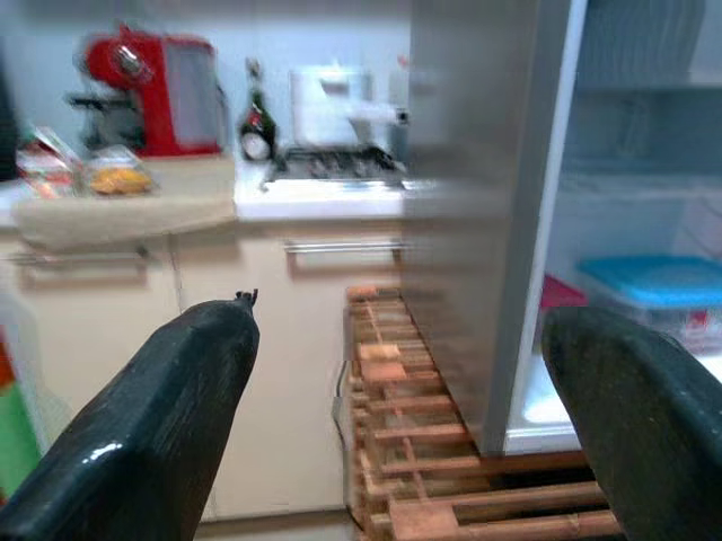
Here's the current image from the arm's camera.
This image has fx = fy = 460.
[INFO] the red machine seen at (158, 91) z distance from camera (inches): 37
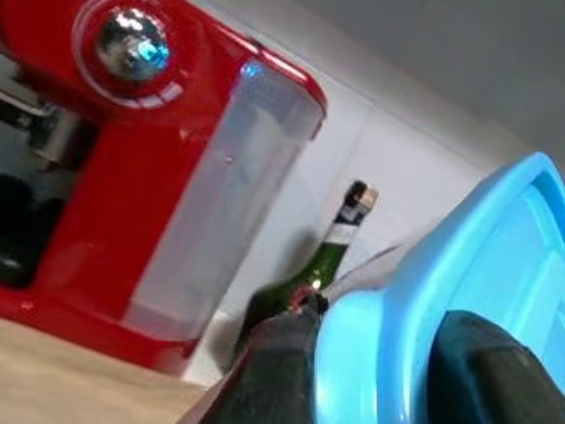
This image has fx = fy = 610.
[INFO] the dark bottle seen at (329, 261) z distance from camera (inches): 24
